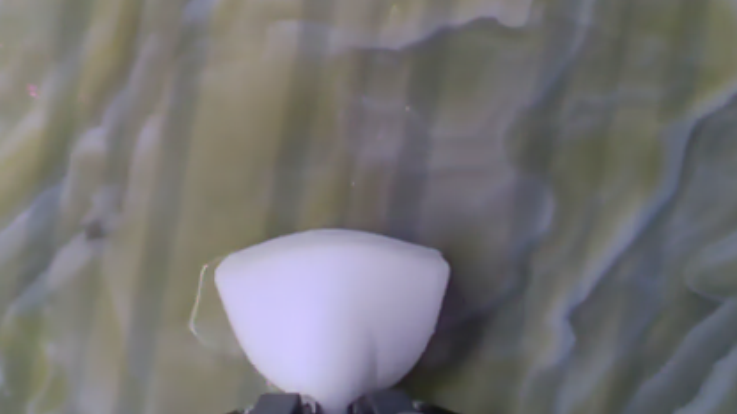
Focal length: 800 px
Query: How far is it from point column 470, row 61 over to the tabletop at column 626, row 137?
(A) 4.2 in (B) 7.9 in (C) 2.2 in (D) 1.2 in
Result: C
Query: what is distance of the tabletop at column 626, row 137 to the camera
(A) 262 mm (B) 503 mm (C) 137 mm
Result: A
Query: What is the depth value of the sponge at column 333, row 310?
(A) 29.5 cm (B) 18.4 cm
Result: B
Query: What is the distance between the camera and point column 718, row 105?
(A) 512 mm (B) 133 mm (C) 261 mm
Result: C
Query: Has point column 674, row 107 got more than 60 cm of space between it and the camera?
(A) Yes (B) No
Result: B
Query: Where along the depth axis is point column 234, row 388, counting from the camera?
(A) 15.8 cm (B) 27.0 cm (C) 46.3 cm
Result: B
